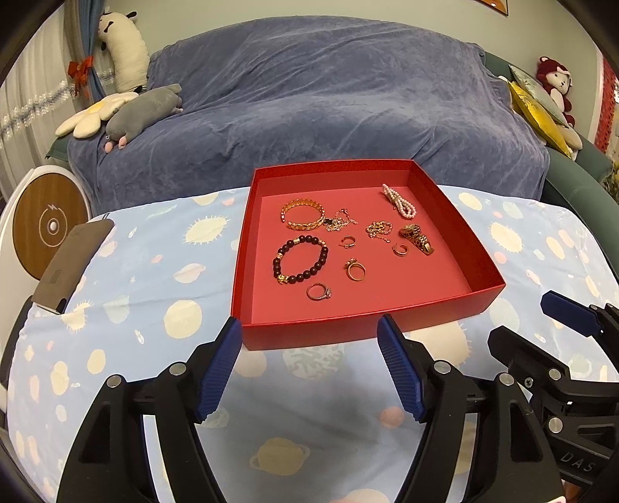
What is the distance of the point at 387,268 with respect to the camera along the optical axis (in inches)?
9.86

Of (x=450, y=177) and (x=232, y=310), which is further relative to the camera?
(x=450, y=177)

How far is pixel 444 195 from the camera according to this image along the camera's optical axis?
0.838ft

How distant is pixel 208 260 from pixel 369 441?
250 mm

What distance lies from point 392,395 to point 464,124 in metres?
0.956

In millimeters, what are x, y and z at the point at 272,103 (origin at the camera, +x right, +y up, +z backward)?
(-150, 616, -791)

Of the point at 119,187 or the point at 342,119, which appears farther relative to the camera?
the point at 119,187

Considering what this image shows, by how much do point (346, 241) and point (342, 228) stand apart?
0.022m

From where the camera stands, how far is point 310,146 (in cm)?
69.8

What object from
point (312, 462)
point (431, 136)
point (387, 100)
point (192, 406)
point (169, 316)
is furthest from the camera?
point (387, 100)

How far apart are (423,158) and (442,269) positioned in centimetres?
62.0

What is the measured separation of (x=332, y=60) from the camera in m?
0.813

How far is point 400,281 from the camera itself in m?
0.238

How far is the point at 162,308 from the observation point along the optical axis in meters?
0.223

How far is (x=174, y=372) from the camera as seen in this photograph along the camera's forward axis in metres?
0.067

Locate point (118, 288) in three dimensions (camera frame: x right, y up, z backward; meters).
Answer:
(-0.254, -0.037, -0.241)

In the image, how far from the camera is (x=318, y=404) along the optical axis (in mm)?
163
